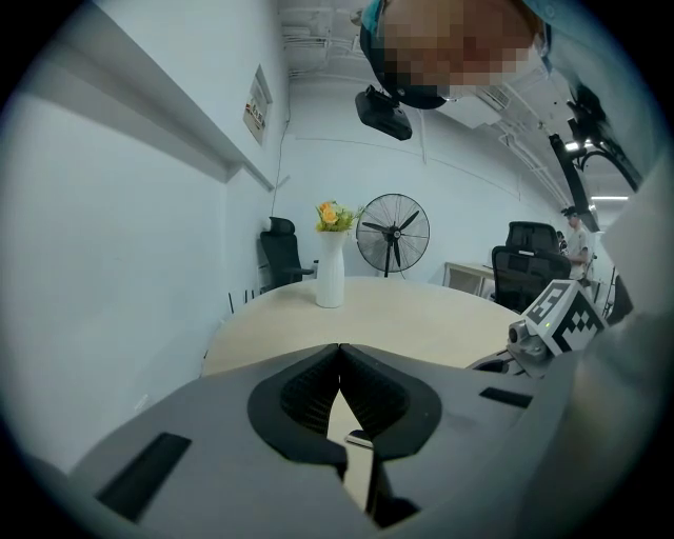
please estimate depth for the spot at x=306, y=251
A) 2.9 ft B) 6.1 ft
B)
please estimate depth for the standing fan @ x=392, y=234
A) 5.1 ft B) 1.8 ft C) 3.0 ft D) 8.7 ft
A)
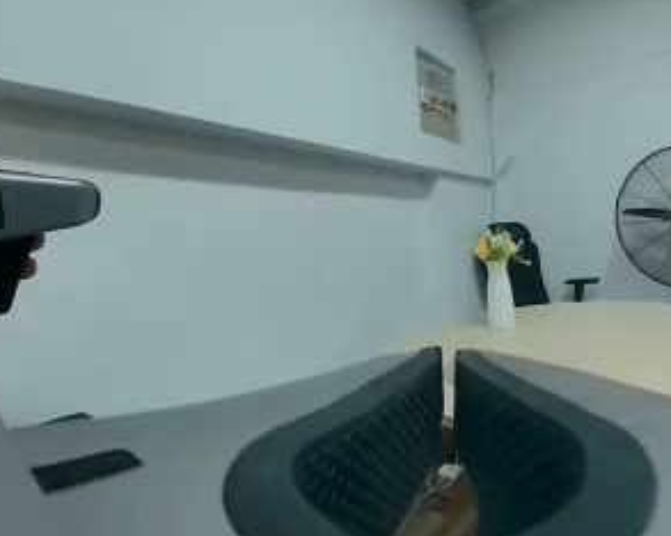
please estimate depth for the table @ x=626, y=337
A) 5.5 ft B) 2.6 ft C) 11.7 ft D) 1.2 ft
B)
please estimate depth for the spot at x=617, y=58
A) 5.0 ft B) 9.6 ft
A)
